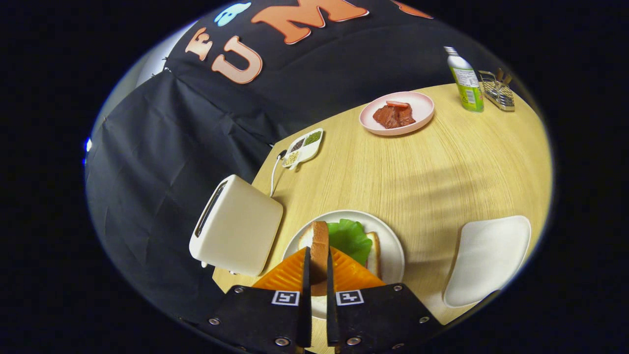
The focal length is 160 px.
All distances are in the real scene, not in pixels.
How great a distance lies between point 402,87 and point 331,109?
1.173 ft

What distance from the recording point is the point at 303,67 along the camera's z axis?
49.7 centimetres

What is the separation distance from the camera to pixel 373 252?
18.3cm

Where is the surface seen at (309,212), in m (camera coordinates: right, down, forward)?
(-0.021, 0.072, 0.345)

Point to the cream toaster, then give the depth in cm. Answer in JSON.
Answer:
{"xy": [238, 226], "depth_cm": 27.2}

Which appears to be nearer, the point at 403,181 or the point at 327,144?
the point at 403,181

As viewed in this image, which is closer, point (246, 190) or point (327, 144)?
point (246, 190)

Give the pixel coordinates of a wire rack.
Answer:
(497, 91)

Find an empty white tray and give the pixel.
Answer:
[489, 258]

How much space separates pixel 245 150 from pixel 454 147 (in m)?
1.118

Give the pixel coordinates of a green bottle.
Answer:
(467, 81)

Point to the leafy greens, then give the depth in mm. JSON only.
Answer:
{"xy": [350, 239], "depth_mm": 207}

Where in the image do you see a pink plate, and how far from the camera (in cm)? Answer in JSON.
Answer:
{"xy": [417, 106], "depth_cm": 31.7}

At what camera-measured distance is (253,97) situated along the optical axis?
2.424ft

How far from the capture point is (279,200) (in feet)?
1.491

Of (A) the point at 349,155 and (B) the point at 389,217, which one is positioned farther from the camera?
(A) the point at 349,155

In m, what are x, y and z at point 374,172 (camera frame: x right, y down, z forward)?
(0.107, -0.024, 0.298)

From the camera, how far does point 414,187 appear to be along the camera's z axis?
226 mm

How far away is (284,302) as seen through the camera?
2.21 inches

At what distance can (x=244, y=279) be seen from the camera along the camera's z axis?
1.022 ft

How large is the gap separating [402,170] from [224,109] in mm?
1128

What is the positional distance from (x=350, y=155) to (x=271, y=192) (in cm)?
27.6

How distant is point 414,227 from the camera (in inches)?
7.47
